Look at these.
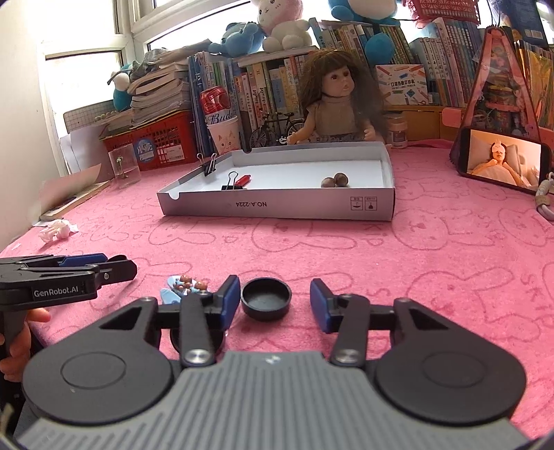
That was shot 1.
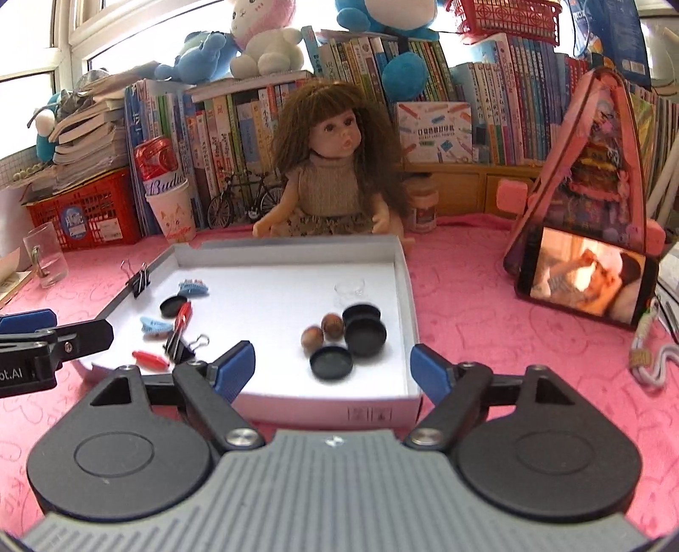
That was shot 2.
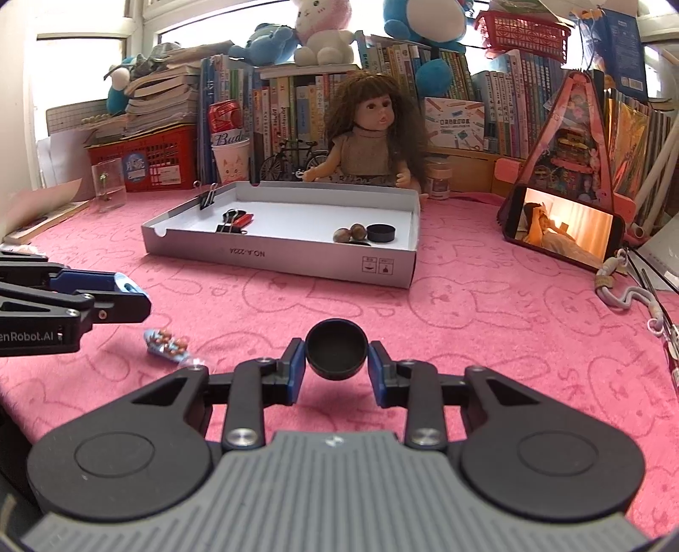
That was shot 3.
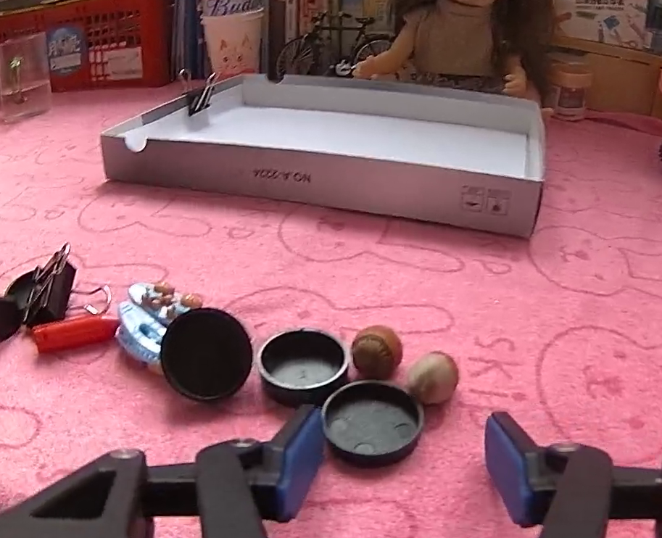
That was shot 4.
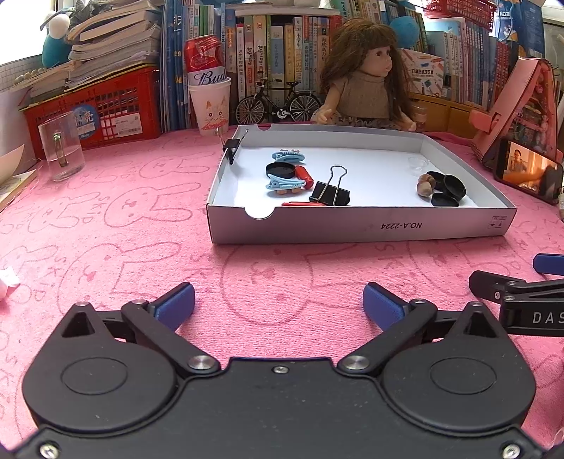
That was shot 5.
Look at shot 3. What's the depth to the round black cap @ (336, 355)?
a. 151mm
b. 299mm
a. 151mm
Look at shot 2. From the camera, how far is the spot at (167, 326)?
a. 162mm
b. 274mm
b. 274mm
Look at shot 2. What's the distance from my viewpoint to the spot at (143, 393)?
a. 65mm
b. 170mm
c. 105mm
a. 65mm
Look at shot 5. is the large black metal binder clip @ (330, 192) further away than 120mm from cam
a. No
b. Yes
b. Yes
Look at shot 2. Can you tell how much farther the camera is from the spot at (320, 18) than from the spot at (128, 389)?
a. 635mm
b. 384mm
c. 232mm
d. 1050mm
b. 384mm
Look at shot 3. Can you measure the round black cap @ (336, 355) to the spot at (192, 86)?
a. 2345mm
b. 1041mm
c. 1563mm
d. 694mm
d. 694mm
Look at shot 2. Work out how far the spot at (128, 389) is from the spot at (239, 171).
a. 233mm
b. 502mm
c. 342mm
b. 502mm
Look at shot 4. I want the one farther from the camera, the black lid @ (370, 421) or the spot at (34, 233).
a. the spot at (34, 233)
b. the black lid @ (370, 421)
a. the spot at (34, 233)
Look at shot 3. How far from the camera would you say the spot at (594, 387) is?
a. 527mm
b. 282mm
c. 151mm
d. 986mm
c. 151mm
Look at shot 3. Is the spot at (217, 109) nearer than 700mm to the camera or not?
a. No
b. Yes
b. Yes
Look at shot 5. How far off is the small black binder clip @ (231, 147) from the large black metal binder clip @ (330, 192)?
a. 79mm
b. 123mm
b. 123mm
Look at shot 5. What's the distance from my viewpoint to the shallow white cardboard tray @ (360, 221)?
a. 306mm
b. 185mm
b. 185mm
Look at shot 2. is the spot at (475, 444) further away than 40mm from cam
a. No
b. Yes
b. Yes
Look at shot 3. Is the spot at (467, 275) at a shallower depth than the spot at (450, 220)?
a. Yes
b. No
a. Yes
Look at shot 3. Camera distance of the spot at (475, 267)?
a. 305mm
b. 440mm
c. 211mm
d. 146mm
a. 305mm
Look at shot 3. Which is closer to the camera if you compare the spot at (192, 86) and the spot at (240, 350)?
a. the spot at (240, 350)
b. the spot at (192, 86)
a. the spot at (240, 350)
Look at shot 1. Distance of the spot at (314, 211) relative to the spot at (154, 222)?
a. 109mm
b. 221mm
b. 221mm
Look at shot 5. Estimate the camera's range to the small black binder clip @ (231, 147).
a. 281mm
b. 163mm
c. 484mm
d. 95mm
a. 281mm
